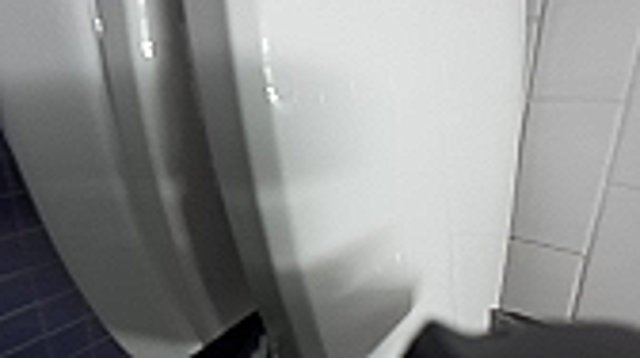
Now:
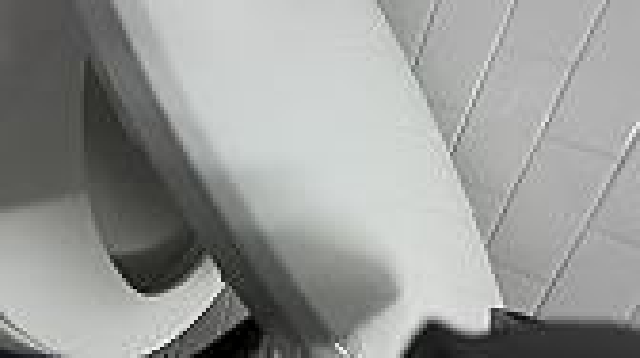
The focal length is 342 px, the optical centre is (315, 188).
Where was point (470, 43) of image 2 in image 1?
out of view
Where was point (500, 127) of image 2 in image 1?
out of view
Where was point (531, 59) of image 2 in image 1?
out of view
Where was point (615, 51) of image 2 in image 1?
out of view
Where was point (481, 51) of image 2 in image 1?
out of view
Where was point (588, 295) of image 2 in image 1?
out of view
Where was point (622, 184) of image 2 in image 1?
out of view
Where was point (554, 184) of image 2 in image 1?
out of view
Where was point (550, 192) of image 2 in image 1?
out of view
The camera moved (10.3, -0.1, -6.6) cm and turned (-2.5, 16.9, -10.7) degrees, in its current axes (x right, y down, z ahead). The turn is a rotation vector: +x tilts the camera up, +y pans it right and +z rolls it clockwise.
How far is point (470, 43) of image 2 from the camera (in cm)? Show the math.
In image 1: out of view, so can't triangulate
Depth ~ 37.9 cm
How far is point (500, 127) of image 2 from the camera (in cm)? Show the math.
In image 1: out of view, so can't triangulate
Depth ~ 38.7 cm
